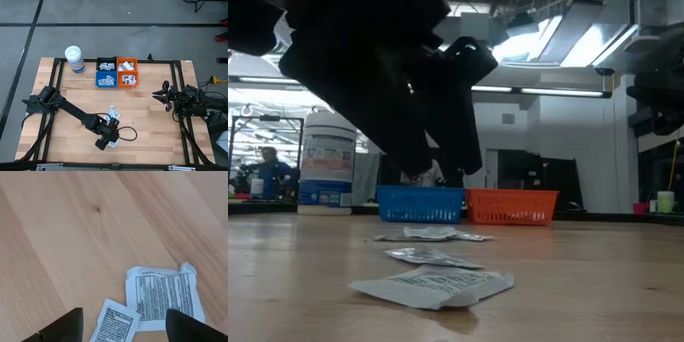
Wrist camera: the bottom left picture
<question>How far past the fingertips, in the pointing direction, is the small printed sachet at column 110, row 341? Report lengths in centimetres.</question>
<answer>3.4 cm</answer>
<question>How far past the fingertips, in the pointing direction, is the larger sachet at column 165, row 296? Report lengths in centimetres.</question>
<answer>4.4 cm</answer>
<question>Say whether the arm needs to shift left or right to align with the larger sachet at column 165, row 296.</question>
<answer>right</answer>
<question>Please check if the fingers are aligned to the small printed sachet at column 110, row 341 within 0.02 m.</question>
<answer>no</answer>
